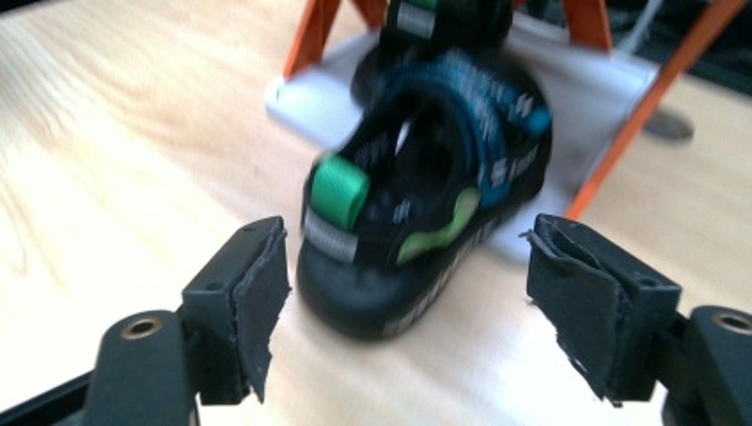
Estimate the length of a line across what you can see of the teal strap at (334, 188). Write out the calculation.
Real span ≈ 2.5 cm
Endpoints: (315, 179), (362, 203)
Span in pixels = sqrt((362 - 315)^2 + (203 - 179)^2) = 53 px
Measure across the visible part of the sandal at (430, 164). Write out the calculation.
Real span ≈ 15.8 cm
Endpoints: (303, 298), (521, 70)
Span in pixels = sqrt((521 - 303)^2 + (298 - 70)^2) = 315 px
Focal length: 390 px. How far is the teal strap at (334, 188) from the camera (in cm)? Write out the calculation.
Distance = focal length * real span / span in pixels = 390 * 2.5 / 53 = 18.4 cm
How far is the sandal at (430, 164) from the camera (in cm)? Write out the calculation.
Distance = focal length * real span / span in pixels = 390 * 15.8 / 315 = 19.6 cm
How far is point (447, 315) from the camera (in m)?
0.21
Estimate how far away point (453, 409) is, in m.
0.18
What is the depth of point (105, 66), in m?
0.34
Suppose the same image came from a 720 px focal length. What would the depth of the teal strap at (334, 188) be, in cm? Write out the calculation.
Distance = focal length * real span / span in pixels = 720 * 2.5 / 53 = 34.0 cm
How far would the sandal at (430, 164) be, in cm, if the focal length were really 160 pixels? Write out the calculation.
Distance = focal length * real span / span in pixels = 160 * 15.8 / 315 = 8.0 cm
